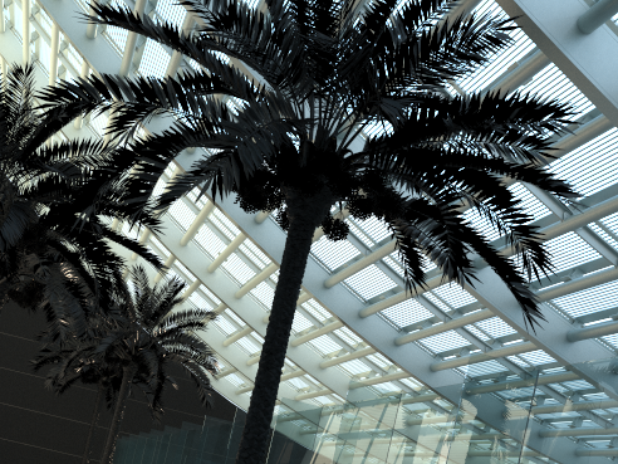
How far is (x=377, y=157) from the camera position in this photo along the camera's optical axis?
10.3 metres

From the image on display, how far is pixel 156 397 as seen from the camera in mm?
30284

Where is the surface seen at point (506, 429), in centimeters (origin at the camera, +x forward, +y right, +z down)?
(726, 133, 131)

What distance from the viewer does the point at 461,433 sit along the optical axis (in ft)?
23.6

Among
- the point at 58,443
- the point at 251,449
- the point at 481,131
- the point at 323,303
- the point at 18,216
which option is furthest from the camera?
the point at 58,443

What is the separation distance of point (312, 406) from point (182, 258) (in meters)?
16.0

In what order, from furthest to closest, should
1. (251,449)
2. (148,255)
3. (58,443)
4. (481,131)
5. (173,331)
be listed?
(58,443)
(173,331)
(148,255)
(481,131)
(251,449)

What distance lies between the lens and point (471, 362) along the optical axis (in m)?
7.29

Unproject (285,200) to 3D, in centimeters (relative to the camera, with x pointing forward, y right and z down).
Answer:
(1092, -23, -29)

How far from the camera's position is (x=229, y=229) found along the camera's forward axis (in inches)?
1017

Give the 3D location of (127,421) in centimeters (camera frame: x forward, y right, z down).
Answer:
(3961, -666, 686)

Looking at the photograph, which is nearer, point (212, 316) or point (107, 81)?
point (107, 81)

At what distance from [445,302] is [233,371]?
17706mm

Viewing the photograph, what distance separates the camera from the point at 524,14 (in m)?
10.1

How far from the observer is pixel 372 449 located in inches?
391

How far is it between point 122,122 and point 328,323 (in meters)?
14.8

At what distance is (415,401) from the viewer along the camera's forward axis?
966cm

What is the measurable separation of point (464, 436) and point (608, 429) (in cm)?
118

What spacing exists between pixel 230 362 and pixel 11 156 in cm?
2027

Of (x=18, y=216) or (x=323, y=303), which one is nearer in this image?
(x=18, y=216)

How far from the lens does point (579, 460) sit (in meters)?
6.45

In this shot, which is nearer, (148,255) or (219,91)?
(219,91)

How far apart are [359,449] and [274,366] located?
1.17 metres
